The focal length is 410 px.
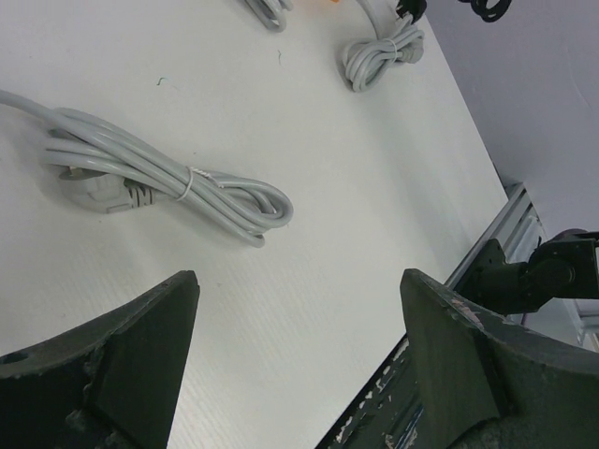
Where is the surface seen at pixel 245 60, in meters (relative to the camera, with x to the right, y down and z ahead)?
(-0.048, -0.148, 0.365)

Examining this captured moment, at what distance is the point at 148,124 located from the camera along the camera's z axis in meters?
0.291

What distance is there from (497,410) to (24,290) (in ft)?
0.780

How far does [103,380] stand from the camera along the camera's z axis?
3.05 inches

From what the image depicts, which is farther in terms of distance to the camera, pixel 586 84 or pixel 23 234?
pixel 586 84

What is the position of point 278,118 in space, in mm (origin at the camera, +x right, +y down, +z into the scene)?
(-19, -98, 375)

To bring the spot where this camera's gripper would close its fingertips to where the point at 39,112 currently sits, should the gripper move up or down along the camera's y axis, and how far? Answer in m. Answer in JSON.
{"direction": "up", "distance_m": 0.078}

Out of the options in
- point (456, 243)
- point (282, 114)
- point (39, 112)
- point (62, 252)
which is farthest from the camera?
point (456, 243)

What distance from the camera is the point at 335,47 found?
458 mm

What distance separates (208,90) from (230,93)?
0.022 meters

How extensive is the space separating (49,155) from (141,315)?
169mm

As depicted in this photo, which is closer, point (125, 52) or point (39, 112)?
point (39, 112)

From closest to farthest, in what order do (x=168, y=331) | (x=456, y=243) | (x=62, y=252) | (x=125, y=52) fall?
(x=168, y=331), (x=62, y=252), (x=125, y=52), (x=456, y=243)

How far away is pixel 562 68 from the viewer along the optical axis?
24.85 inches

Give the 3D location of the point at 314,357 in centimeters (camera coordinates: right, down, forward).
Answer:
(1.2, 11.1, 33.5)

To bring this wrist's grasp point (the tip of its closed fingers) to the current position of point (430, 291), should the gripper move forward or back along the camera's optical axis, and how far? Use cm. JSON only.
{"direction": "back", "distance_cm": 3.5}

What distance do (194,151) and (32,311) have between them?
0.152 meters

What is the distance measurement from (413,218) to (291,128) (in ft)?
0.625

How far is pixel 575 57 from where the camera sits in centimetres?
61.4

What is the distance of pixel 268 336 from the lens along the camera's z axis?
1.026 ft

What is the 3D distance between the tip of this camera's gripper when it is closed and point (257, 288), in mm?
174

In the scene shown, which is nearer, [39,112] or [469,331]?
[469,331]

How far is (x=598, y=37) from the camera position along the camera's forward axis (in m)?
0.587

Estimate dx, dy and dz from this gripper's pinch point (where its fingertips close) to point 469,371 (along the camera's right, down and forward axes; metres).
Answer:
(0.037, 0.013, -0.062)

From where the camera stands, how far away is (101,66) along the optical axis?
27.9cm

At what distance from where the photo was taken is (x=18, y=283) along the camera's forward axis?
0.721 ft

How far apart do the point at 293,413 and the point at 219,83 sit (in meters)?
0.274
